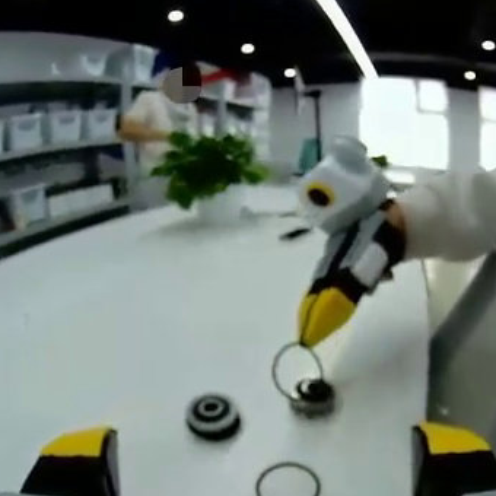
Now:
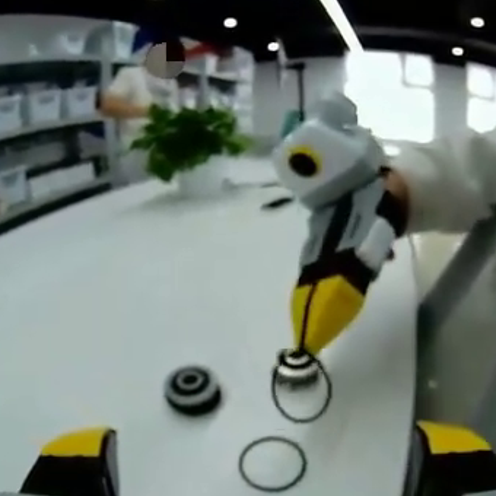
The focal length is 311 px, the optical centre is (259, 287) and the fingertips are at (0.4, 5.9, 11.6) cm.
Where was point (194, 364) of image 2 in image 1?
[215, 392]
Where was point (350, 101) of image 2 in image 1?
[360, 142]
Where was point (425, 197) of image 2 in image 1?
[422, 229]
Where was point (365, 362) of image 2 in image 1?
[377, 390]
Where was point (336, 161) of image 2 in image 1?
[345, 195]
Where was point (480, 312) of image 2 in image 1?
[490, 343]
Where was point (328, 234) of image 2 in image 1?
[337, 255]
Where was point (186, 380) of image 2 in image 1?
[207, 407]
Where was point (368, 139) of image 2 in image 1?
[374, 177]
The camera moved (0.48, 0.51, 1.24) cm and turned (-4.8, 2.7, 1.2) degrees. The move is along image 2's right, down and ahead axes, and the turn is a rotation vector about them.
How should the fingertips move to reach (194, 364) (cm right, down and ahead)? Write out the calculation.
In image 1: (215, 392)
Lens distortion: small
Corrected for the turn = (215, 392) rotated by (4.8, -2.7, -1.2) degrees = (203, 365)
Disparity in x = 203 - 194 = 9 px, too small to triangulate
Depth ≈ 24.5 cm
Right of the camera ≈ -5.3 cm
Down from the camera ≈ 6.3 cm
From the fingertips = (right, down, depth) - fingertips = (-5.3, 6.3, 24.5) - (0.4, 5.9, 11.6) = (-5.7, 0.4, 12.9) cm
Between the fingers? no
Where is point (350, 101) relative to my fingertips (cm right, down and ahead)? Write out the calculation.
In image 1: (360, 142)
Lens distortion: too large to triangulate
Depth ≈ 20.3 cm
Right of the camera ≈ 7.1 cm
Down from the camera ≈ -14.5 cm
From the fingertips = (right, down, depth) - fingertips = (7.1, -14.5, 20.3) - (0.4, 5.9, 11.6) = (6.7, -20.4, 8.7) cm
Between the fingers? no
